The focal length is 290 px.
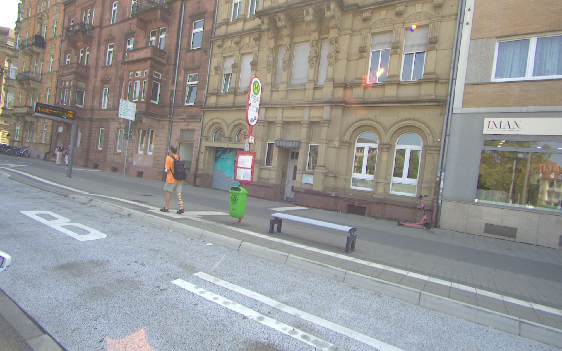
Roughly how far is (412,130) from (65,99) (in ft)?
96.3

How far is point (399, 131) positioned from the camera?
485 inches

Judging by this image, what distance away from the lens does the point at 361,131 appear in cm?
1324

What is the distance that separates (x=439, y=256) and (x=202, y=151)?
1491cm

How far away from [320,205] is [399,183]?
3.52 m

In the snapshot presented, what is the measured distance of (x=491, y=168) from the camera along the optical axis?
593 inches

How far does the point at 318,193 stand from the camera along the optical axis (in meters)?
13.3

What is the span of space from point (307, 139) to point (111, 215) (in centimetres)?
933

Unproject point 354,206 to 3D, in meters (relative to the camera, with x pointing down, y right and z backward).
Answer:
(1.00, 3.27, -13.06)

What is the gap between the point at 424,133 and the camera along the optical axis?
1182cm

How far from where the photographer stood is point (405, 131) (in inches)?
483

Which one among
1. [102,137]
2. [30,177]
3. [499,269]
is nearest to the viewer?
[499,269]

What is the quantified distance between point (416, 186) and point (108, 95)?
1003 inches

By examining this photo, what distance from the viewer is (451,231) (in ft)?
35.0

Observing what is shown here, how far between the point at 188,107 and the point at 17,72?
3283 cm

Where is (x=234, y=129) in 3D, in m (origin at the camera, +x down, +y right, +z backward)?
(-3.09, -2.81, -17.12)

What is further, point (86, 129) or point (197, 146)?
point (86, 129)

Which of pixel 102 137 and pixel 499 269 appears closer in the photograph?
pixel 499 269

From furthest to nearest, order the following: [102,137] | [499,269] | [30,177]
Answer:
[102,137], [30,177], [499,269]

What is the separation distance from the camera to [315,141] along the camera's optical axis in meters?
14.2

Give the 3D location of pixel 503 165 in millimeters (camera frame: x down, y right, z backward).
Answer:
(-906, 11323, -14820)

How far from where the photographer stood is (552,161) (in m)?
13.8

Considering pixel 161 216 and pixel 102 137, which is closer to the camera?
pixel 161 216
